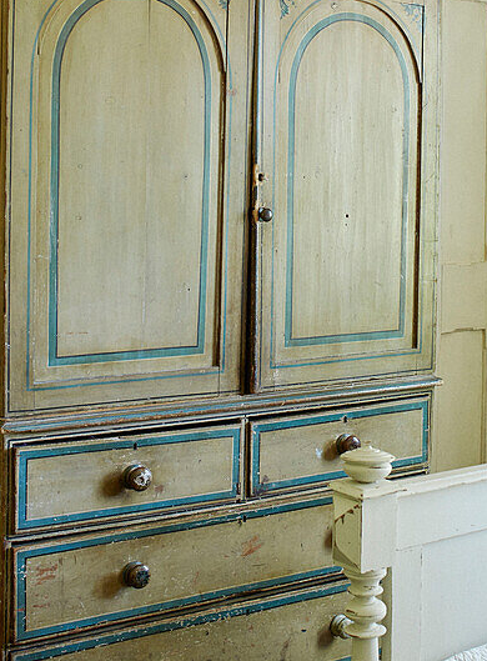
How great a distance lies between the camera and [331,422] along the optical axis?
296cm

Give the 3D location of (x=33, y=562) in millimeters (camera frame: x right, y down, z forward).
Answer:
(-447, 493, 2512)

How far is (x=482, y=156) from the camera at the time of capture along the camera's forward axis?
146 inches

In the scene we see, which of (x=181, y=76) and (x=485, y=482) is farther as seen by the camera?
(x=181, y=76)

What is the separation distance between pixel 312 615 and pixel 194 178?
3.71 ft

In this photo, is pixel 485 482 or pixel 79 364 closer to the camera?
pixel 485 482

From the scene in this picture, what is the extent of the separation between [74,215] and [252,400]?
633 mm

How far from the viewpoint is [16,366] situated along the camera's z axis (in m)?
2.48

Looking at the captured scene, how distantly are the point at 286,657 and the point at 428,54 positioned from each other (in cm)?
159

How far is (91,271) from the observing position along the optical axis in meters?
2.57

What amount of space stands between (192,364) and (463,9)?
1622 mm

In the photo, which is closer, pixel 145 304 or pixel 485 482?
pixel 485 482

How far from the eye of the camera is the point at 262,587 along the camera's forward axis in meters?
2.86

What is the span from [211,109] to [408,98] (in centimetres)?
61

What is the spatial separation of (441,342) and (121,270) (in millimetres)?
1407

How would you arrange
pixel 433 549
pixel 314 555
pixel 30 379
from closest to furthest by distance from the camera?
pixel 433 549, pixel 30 379, pixel 314 555

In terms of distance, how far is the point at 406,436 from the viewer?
310 centimetres

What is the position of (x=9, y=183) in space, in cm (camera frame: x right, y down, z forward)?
(-49, -31, 244)

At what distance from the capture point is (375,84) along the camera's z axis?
295cm

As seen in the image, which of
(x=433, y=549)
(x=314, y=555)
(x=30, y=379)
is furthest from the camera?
(x=314, y=555)

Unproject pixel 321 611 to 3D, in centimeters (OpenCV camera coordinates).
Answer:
(20, 71, 297)

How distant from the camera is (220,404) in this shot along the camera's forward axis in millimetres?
2759

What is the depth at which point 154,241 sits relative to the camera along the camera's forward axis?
2649mm
